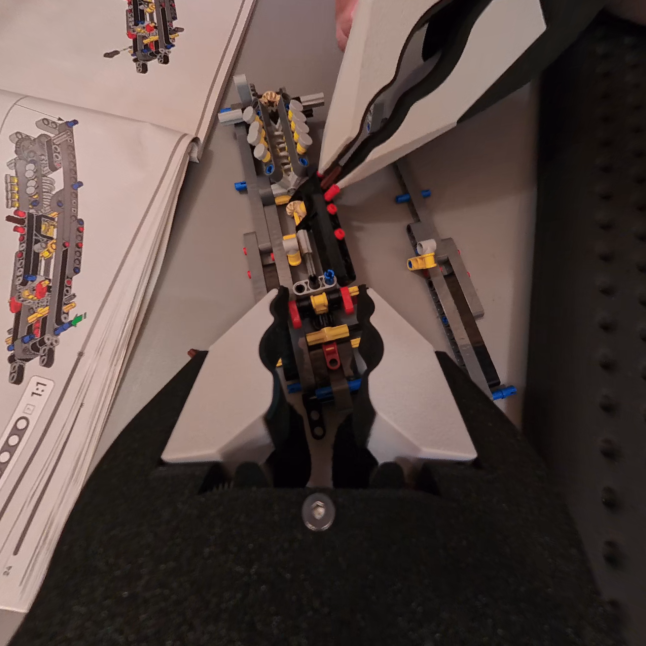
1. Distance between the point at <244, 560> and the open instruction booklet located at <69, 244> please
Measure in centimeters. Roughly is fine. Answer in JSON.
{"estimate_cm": 20}
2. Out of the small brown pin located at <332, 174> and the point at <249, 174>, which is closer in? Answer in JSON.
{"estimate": "small brown pin located at <332, 174>"}
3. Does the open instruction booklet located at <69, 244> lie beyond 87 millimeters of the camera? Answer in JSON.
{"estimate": true}
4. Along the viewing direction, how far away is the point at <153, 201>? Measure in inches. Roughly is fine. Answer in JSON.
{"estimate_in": 7}
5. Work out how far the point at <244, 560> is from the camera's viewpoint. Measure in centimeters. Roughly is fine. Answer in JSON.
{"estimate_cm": 4}
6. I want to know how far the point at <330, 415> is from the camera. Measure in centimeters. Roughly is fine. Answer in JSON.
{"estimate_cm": 15}
